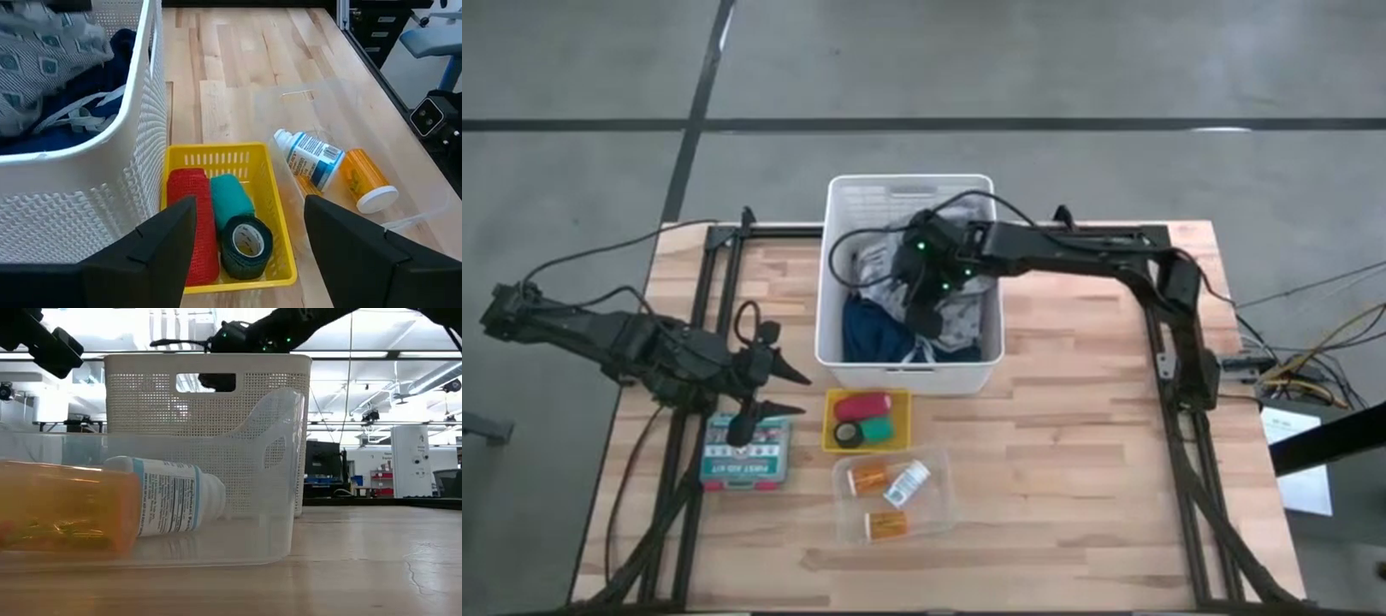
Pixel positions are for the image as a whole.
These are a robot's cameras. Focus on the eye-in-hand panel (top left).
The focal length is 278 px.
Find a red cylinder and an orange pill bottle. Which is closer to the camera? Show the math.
Red cylinder: at (205, 244), depth ≈ 25.4 cm
Orange pill bottle: at (366, 181), depth ≈ 33.0 cm
Compare the depths: 25.4 < 33.0
Closer: red cylinder
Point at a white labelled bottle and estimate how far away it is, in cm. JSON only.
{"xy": [313, 158], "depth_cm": 32.5}
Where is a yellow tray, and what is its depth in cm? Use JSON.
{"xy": [280, 218], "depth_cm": 26.8}
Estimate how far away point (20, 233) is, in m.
0.143
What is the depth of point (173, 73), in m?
0.504
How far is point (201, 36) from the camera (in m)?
0.588
